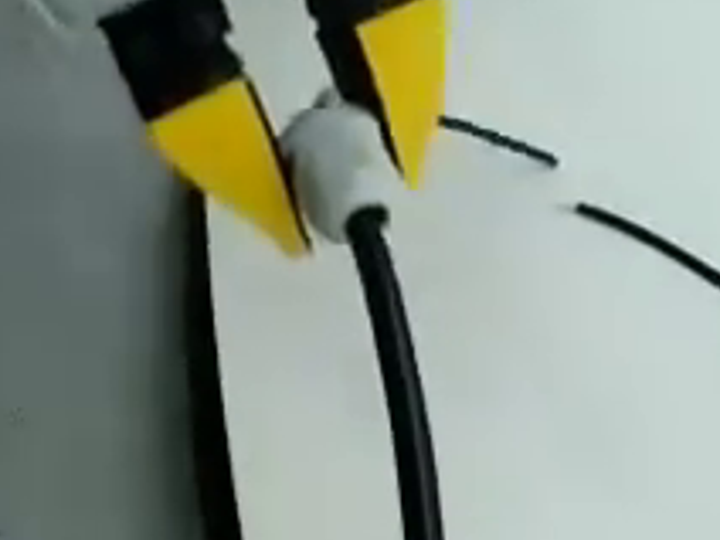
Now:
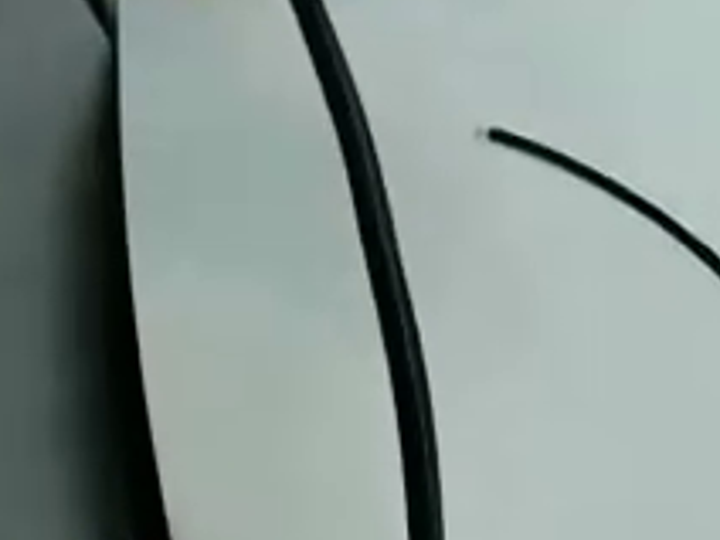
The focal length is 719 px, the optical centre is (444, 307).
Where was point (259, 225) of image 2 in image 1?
[344, 280]
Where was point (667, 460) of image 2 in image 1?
out of view
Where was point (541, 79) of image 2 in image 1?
[619, 138]
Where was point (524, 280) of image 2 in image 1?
[600, 343]
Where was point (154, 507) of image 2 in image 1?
out of view
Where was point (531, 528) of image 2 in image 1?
out of view
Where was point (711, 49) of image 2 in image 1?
out of view
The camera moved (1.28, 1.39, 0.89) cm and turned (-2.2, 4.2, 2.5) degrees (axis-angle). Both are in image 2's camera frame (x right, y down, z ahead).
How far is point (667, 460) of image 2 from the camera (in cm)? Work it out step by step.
Same point in image 1: out of view, so can't triangulate
Depth by eye ≈ 29.3 cm
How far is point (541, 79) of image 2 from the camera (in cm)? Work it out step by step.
Same point in image 1: (619, 138)
Lens distortion: too large to triangulate
Depth by eye ≈ 41.8 cm
